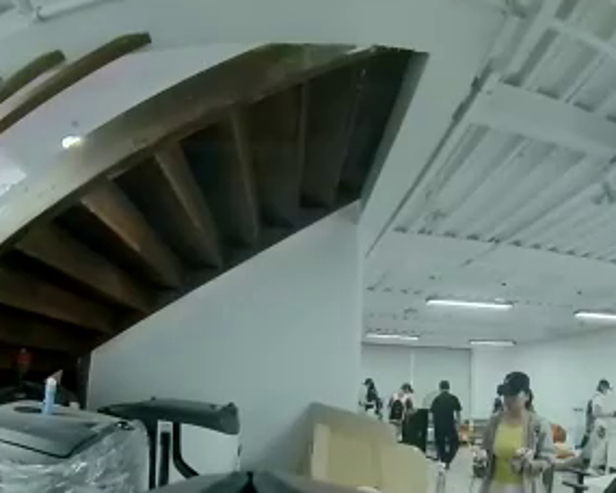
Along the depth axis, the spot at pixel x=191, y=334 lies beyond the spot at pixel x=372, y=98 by 0.4 metres.
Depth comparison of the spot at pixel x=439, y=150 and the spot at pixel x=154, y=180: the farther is the spot at pixel x=439, y=150.
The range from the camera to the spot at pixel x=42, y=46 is 0.9 metres.
